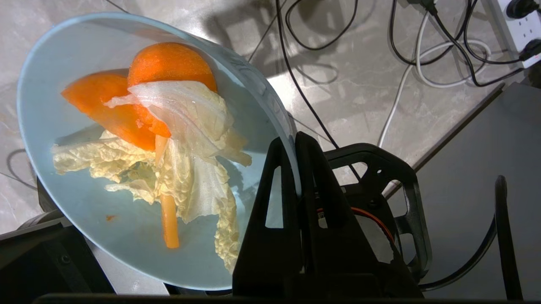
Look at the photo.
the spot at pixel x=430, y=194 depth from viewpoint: 0.676m
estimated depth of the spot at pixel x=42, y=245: 0.379m
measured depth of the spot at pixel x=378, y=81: 0.662m
